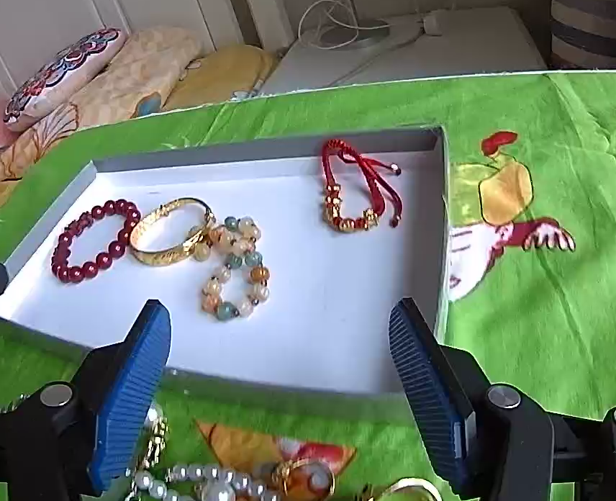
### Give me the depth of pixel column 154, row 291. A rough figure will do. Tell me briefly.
26 centimeters.

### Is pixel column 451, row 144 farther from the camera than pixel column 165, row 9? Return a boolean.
False

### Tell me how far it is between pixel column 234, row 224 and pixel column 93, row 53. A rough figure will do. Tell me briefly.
Close to 86 centimeters.

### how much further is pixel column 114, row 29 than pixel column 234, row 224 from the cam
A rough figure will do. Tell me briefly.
It's 68 centimeters farther away.

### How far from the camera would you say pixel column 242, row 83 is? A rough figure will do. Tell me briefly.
Estimated at 85 centimeters.

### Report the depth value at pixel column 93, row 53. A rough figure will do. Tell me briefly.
Approximately 85 centimeters.

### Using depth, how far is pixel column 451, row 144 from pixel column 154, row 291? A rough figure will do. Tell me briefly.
Somewhere around 22 centimeters.

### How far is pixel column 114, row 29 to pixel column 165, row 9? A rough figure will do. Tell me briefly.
roughly 14 centimeters

